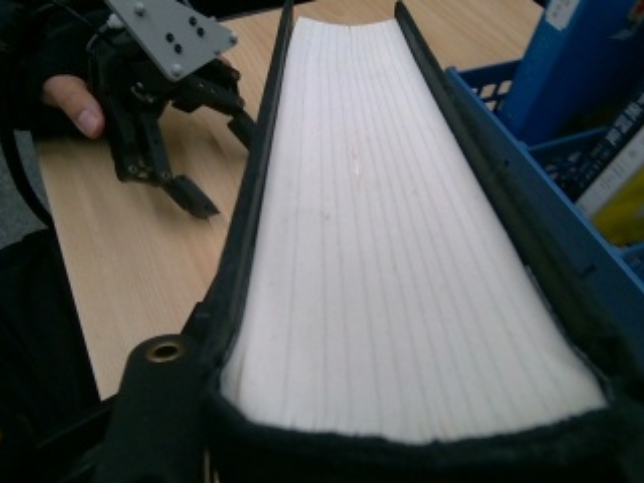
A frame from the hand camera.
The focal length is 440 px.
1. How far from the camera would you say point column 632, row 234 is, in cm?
Estimated at 32.7 cm.
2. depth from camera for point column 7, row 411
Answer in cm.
That's 27.3 cm.
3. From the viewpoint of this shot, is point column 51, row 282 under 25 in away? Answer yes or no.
yes
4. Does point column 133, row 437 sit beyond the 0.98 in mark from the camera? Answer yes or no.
yes
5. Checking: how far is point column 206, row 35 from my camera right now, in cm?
I'd say 26.8 cm.
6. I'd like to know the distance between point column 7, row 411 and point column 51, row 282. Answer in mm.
I'd say 106 mm.
